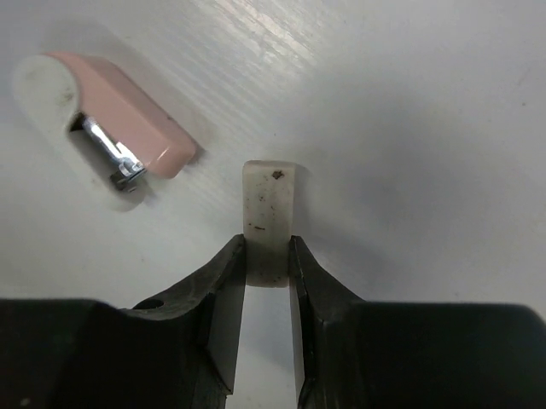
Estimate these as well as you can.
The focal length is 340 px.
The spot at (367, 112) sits 0.139 metres from the camera.
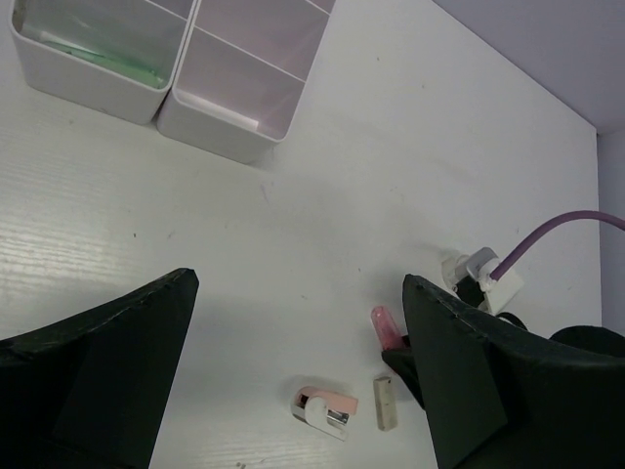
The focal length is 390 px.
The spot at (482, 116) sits 0.592 metres from the camera.
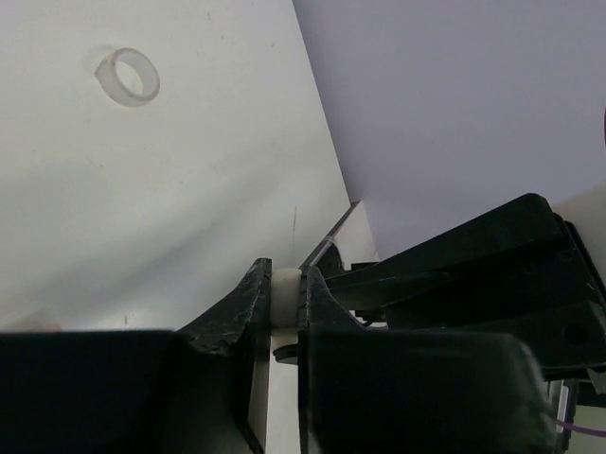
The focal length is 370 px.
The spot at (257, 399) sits 0.075 metres from the camera.
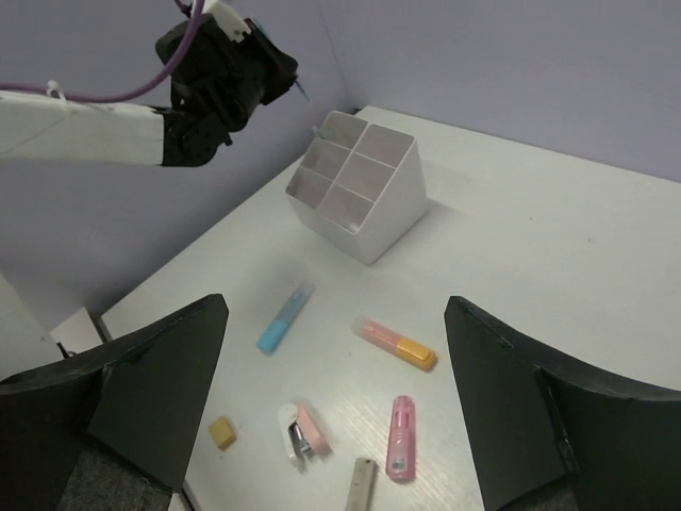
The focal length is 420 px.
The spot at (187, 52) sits 0.434 metres from the camera.
